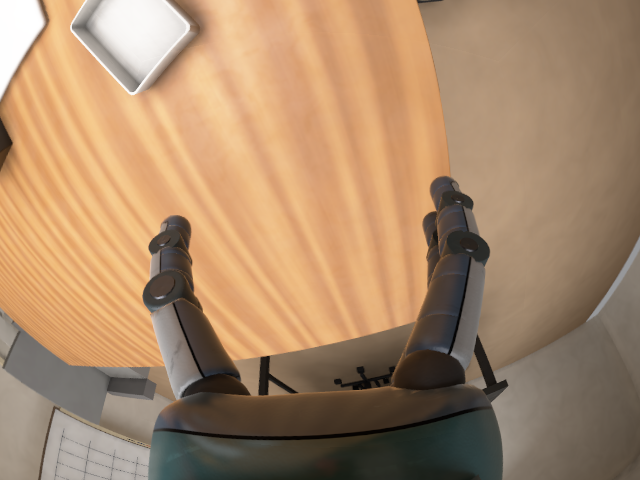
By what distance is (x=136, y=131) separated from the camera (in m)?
0.232

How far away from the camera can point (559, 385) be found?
2.596 metres

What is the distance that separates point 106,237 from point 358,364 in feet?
8.188

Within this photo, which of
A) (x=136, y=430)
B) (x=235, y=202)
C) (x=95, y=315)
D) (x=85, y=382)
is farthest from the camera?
(x=136, y=430)

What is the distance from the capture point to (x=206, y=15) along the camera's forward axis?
16.7 centimetres

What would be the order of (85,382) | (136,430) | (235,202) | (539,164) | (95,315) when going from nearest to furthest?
1. (235,202)
2. (95,315)
3. (539,164)
4. (85,382)
5. (136,430)

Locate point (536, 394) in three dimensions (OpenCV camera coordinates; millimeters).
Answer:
(3510, 2505, 2730)

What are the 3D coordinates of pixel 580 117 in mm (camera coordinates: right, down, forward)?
(1482, -697, 856)

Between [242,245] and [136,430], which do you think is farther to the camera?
[136,430]

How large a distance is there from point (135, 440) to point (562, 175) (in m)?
5.070

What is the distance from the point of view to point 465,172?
1.110 meters

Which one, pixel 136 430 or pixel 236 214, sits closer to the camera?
pixel 236 214

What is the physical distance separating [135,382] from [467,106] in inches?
104.78

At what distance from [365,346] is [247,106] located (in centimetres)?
220.9

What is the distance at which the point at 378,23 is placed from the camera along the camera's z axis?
185 millimetres

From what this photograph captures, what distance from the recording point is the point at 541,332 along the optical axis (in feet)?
8.729

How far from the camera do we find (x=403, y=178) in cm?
29.6

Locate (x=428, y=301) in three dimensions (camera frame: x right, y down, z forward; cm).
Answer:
(2.7, 1.5, 6.1)

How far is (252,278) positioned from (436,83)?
1.172 feet

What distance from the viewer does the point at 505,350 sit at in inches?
109.80

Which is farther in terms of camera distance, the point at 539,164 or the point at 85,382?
the point at 85,382

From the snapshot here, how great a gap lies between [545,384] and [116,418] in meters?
6.556

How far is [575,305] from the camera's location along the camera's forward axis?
92.31 inches
